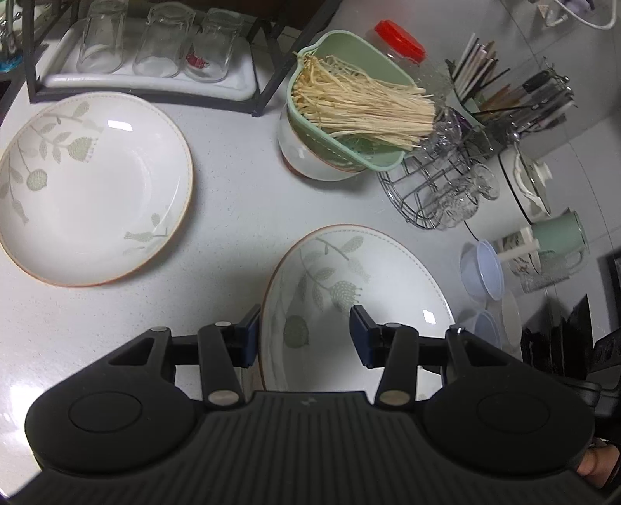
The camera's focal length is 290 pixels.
What depth would a depth sensor at the camera report for the spot at pixel <106, 195> (centimeters)? Answer in JSON. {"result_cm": 20.5}
Depth of the spot at pixel <174, 239> from the viewer (centimeters)? Answer in JSON. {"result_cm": 23.1}
Tell me how far into the scene the spot at pixel <302, 213> sits, measured from the camera. Answer in centimeters. Answer in JSON. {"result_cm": 31.7}
